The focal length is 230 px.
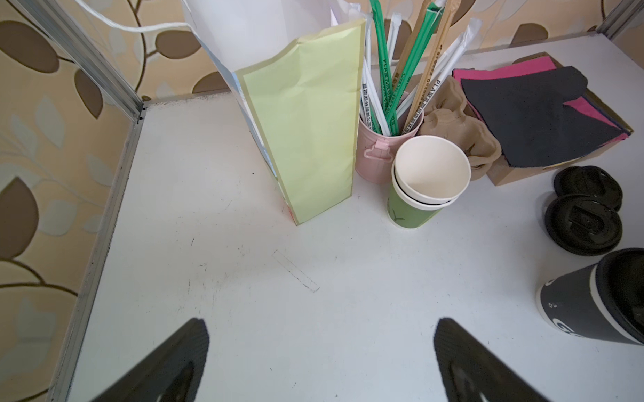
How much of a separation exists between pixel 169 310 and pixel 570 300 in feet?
1.733

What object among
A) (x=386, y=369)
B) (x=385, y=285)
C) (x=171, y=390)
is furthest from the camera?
(x=385, y=285)

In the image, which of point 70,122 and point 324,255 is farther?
point 70,122

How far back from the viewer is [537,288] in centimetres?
33.1

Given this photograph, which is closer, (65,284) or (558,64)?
(65,284)

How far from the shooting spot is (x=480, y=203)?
0.392 meters

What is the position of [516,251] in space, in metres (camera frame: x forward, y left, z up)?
(0.355, -0.298, -0.073)

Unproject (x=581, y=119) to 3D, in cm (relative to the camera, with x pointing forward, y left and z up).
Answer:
(37.6, -42.2, 12.5)

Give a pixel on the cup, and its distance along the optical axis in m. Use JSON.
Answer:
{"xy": [581, 308], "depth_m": 0.261}

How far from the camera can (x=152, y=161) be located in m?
0.476

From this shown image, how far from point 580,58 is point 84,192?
1.086m

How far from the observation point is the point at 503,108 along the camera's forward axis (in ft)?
1.299

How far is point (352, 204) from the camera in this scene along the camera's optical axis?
405 mm

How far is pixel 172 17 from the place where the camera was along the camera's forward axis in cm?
45.0

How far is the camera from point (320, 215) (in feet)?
1.313

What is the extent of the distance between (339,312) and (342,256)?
3.00 inches

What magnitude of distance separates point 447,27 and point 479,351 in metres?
0.333

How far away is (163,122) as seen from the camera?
52.3 centimetres
